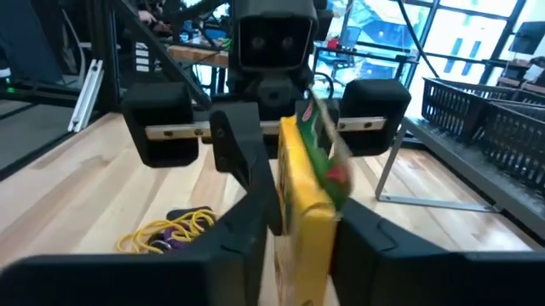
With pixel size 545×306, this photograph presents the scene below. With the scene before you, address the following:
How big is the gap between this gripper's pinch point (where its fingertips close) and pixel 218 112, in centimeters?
7.9

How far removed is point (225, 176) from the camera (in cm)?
42.8

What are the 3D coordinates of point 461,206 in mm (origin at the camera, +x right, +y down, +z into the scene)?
(307, 88, 445)

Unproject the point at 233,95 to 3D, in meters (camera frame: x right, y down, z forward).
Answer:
(-0.025, -0.038, 0.188)

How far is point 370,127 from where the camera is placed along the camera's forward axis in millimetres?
201

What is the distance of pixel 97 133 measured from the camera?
49.0 cm

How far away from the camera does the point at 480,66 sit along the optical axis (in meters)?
4.042

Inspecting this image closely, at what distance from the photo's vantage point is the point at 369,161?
0.554m

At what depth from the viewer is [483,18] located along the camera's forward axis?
3.854 meters

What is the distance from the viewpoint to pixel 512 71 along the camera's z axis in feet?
10.653

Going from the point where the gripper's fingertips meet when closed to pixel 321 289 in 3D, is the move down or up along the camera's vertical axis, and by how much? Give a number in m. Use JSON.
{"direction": "down", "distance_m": 0.025}

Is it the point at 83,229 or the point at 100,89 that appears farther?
the point at 100,89

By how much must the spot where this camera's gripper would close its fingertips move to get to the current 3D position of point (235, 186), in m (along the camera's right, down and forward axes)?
(-0.063, 0.031, 0.299)

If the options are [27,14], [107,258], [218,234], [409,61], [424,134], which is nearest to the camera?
[107,258]

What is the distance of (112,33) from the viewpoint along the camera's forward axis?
0.531 m

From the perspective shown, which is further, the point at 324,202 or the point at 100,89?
the point at 100,89

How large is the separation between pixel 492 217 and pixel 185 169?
486 mm

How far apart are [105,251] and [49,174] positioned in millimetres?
176

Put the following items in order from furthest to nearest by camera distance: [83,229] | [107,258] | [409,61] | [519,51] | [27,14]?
[409,61]
[519,51]
[27,14]
[83,229]
[107,258]

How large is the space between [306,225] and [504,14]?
5.262 m

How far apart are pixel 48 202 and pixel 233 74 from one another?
288 mm

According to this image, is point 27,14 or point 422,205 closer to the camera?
point 422,205

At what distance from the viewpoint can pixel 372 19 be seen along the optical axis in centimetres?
428.4

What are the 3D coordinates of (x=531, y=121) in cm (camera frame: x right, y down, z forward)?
(21.1, -2.5, 22.3)

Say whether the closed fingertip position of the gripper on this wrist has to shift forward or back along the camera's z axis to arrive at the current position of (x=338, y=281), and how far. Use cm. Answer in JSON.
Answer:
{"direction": "back", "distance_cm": 2.5}

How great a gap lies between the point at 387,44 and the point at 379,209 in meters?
4.692
